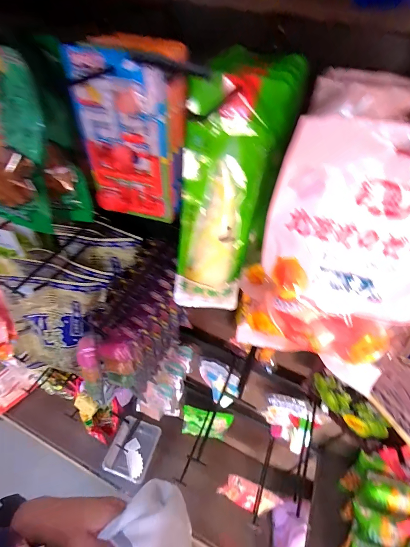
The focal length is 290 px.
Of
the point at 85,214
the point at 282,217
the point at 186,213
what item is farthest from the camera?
the point at 85,214

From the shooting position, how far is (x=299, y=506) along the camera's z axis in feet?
3.140

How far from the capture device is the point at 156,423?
110.6 cm

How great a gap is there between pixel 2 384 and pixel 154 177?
118.2 centimetres

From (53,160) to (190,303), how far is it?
0.896 ft

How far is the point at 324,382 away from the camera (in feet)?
1.722

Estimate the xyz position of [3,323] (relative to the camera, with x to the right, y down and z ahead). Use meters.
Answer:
(-0.548, 0.136, 0.783)

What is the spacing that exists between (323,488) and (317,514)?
0.214 ft

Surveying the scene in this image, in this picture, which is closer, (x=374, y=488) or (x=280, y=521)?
(x=374, y=488)

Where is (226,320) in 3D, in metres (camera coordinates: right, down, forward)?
(0.053, 0.115, 0.704)

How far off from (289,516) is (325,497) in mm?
243

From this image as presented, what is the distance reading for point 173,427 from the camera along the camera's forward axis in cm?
109.7

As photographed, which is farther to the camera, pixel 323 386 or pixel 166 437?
pixel 166 437

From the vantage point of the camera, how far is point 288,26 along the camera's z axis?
33.5 cm

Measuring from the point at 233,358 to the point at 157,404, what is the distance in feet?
0.781

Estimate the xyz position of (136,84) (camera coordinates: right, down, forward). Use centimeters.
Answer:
(-6.5, -18.0, 27.4)

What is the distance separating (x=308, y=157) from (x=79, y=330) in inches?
17.46

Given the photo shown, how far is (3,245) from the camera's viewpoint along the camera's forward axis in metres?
0.538

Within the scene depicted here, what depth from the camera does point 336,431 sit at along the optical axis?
2.494 ft

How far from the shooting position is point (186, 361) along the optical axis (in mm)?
765

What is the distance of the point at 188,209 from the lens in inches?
12.48

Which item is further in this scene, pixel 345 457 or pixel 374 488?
pixel 345 457

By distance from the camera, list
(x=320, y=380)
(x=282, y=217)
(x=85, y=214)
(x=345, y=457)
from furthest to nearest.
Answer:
(x=345, y=457) > (x=320, y=380) > (x=85, y=214) > (x=282, y=217)
